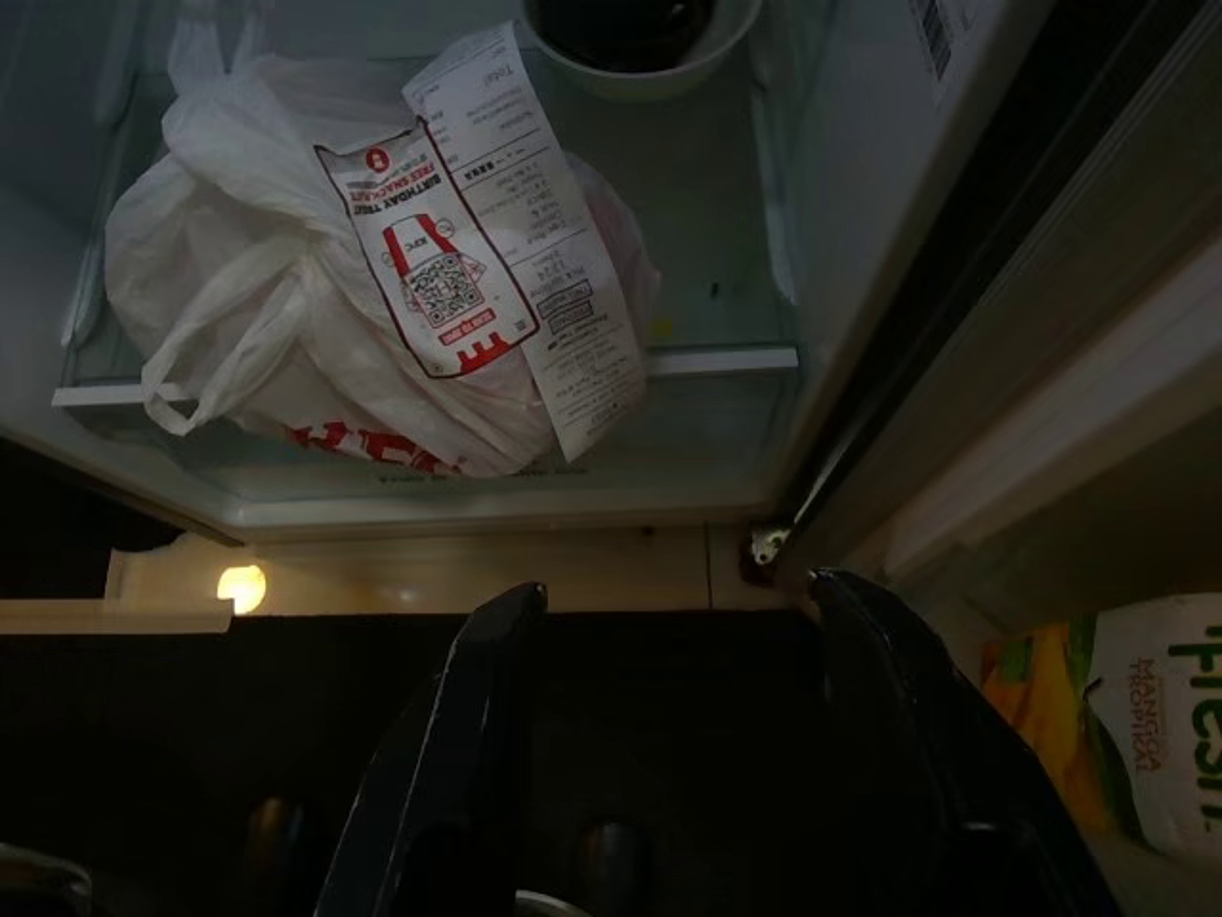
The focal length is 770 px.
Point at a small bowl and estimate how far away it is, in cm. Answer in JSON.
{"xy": [697, 65], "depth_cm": 47.0}
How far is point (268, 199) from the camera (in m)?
0.288
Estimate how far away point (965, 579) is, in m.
0.322
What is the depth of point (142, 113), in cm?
54.5
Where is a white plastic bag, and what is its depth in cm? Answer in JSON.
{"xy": [239, 285], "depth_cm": 31.9}
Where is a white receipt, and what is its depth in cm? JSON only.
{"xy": [478, 100], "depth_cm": 30.6}
